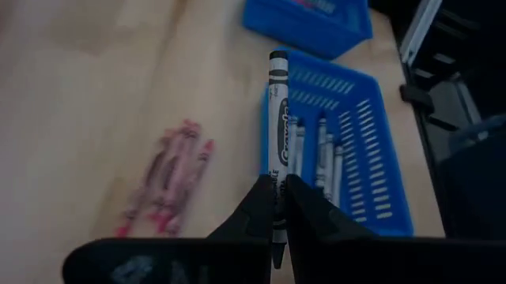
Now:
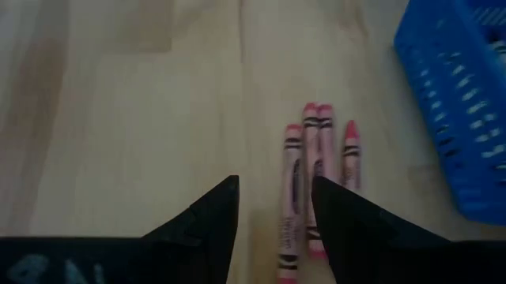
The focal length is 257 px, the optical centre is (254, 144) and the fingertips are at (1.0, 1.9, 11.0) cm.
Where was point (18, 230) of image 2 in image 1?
out of view
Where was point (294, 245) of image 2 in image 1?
[136, 205]
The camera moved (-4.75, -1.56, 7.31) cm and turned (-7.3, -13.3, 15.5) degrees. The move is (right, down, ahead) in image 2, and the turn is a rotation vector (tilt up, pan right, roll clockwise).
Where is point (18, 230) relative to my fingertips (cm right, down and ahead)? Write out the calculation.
Same point in image 1: out of view, so can't triangulate
Estimated depth ≈ 12.7 cm
Right of the camera = (x − centre x) × depth / focal length = (18 − 254) × 12.7 / 257 = -11.7 cm
Down from the camera = (y − centre y) × depth / focal length = (230 − 144) × 12.7 / 257 = 4.2 cm
Offset = (right, down, depth) − fingertips = (-11.7, 4.2, 12.7) − (1.0, 1.9, 11.0) = (-12.7, 2.3, 1.7) cm
Would the fingertips close on that exact spot? no
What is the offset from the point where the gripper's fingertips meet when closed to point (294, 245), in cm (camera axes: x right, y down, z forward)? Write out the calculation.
Same point in image 1: (136, 205)
Lens distortion: small
Corrected for the turn = (136, 205) rotated by (7.3, 13.3, -15.5) degrees = (218, 187)
Parallax in x = 218 − 294 = -76 px
Pixels from centre = 218 − 254 = -36 px
Depth = (focal length × move right − pixels from centre × move ahead) / parallax = (257 × (-4.75) − (-36) × 7.31) / (-76) = (-1220.75 − (-263.16)) / (-76) = -957.59 / (-76) = 12.6 cm
Right of the camera = (x − centre x) × depth / focal length = (294 − 254) × 12.6 / 257 = 2.0 cm
Down from the camera = (y − centre y) × depth / focal length = (245 − 144) × 12.6 / 257 = 5.0 cm
Offset = (right, down, depth) − fingertips = (2.0, 5.0, 12.6) − (1.0, 1.9, 11.0) = (1.0, 3.1, 1.6) cm
Would the fingertips close on that exact spot? no
